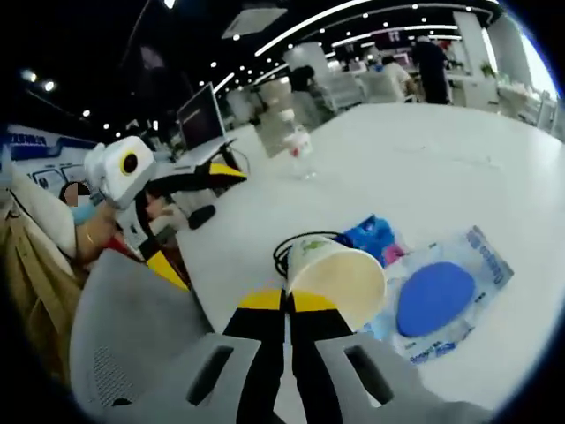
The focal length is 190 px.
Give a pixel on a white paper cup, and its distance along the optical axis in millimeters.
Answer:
(338,276), 107 millimeters

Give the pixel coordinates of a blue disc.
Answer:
(440,299)

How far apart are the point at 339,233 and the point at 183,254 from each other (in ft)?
1.249

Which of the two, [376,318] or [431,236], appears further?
[431,236]

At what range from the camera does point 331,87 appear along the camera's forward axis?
2388 millimetres

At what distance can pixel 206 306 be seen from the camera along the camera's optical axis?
0.872 feet

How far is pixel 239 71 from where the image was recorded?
3.921 metres

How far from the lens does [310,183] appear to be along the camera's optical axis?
44.5 centimetres

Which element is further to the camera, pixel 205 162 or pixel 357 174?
pixel 205 162

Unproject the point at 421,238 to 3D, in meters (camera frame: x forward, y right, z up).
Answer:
(0.212, 0.191, -0.041)

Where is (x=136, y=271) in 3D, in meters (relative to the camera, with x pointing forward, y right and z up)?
(0.229, -0.254, -0.107)

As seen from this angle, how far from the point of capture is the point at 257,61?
3.833 m

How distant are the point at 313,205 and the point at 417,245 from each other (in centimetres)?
21.3

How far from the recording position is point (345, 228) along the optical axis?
291 millimetres

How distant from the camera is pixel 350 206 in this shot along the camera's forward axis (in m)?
0.326

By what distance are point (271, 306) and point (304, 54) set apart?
529.2cm

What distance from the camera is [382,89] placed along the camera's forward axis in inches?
69.58

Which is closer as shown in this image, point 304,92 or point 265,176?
point 265,176

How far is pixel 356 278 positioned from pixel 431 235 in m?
0.190
